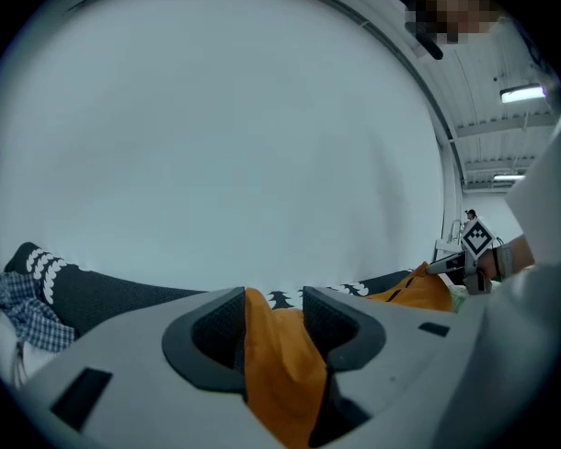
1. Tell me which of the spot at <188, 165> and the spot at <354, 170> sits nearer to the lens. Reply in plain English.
Of the spot at <354, 170> and the spot at <188, 165>, the one nearer the lens is the spot at <188, 165>.
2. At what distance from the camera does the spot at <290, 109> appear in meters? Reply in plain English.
From the viewpoint of this photo, the spot at <290, 109> is 0.276m away.
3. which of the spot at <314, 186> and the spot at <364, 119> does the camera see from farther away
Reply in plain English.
Of the spot at <314, 186> and the spot at <364, 119>, the more distant from the viewpoint is the spot at <364, 119>.
